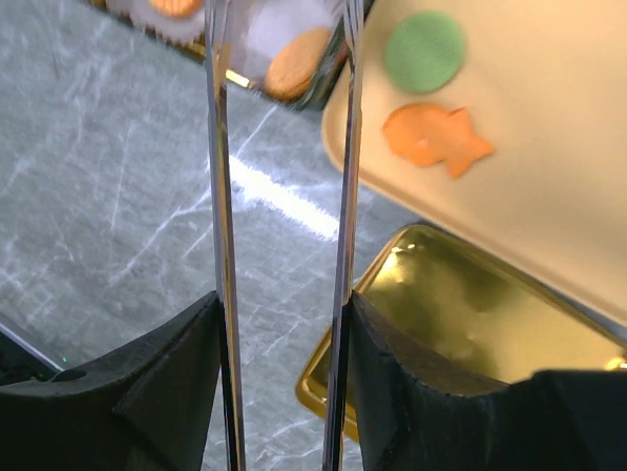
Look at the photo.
If this photo were rotated 180 degrees, would the green cookie seen at (424,49) end up left of centre? -> yes
As a diptych made by cutting this image in two, which panel shows the part of the yellow tray seen at (541,81), right or left? -> right
